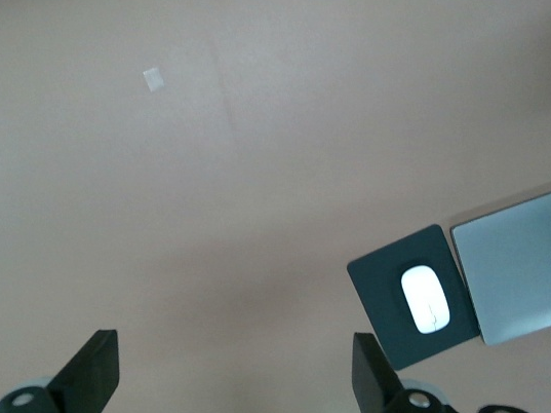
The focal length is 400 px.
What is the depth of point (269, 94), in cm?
59.5
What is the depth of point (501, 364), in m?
0.656
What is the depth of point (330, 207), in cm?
61.8
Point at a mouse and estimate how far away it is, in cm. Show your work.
Position in the image: (421, 286)
Edges: (408, 304), (443, 292)
Apparent size = sqrt((443 - 408)^2 + (304 - 292)^2) = 37 px
Real size: about 5.8 cm
Distance from the camera = focal length * real size / apparent size = 400 * 5.8 / 37 = 62.7 cm
